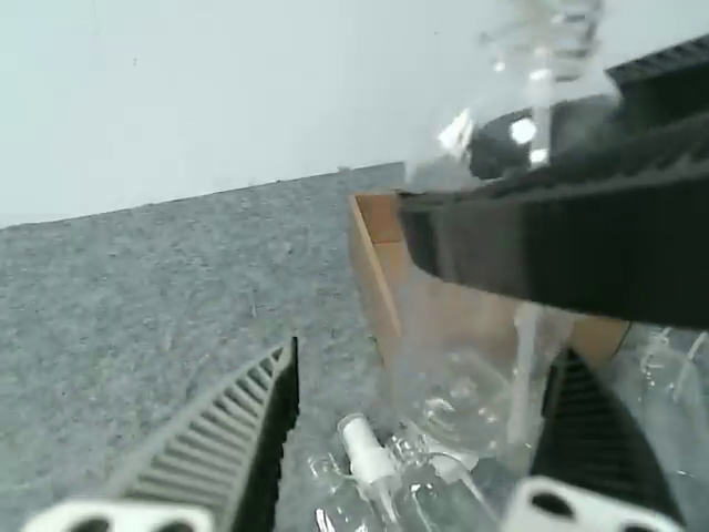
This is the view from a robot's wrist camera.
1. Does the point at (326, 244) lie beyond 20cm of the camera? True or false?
True.
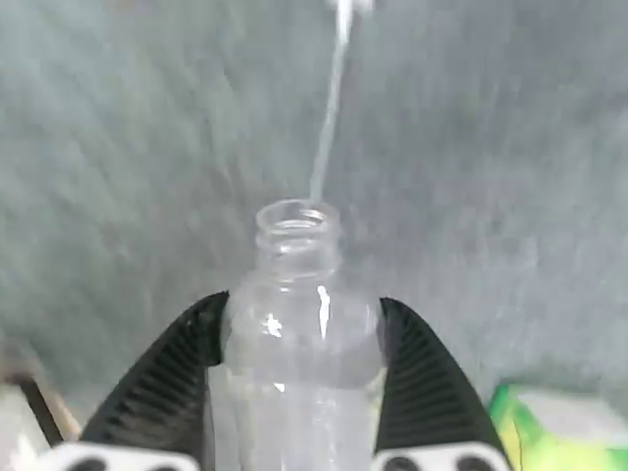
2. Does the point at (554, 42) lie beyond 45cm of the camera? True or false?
False.
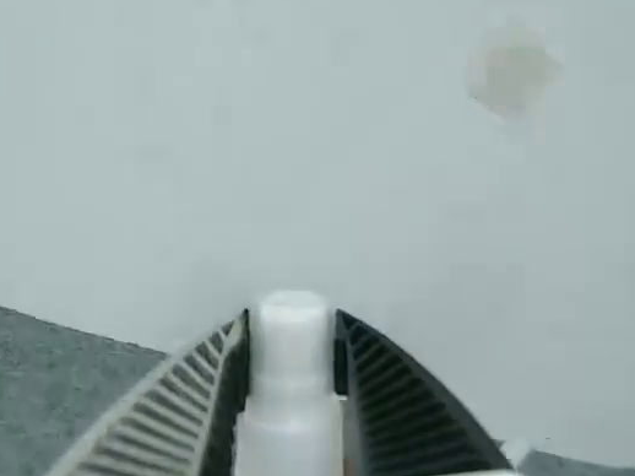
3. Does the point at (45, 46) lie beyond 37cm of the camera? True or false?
True.
